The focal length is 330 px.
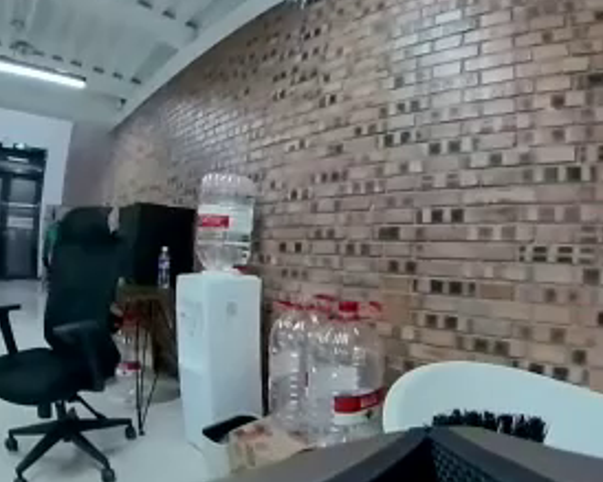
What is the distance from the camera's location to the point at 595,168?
2.181ft

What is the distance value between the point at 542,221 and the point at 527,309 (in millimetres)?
271

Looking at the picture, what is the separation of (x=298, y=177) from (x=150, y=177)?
2000 mm

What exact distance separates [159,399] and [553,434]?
2206mm

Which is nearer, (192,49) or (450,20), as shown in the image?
(450,20)

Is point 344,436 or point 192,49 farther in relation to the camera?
point 192,49

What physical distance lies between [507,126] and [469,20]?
46.3 centimetres

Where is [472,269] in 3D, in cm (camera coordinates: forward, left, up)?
(93.4, -52.4, -8.9)

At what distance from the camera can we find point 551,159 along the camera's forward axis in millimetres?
762

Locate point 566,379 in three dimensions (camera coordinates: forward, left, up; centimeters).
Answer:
(68.6, -72.4, -40.7)

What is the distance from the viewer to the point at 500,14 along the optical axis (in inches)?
34.86

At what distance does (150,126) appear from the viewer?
3.20 m

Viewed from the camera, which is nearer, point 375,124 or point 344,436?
point 344,436

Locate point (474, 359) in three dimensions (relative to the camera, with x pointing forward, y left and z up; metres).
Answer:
(0.909, -0.528, -0.386)

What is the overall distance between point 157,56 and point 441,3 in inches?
128.31

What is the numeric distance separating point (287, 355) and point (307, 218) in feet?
1.95

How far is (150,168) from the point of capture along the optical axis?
120.17 inches

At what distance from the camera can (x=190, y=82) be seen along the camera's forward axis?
2.62 m

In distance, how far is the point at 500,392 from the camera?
0.74 meters

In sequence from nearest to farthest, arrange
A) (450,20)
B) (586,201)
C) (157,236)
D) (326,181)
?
(586,201) → (450,20) → (326,181) → (157,236)

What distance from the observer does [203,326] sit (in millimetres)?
1411

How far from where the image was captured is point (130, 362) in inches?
83.04

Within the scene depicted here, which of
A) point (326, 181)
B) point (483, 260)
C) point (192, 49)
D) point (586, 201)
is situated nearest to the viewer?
point (586, 201)
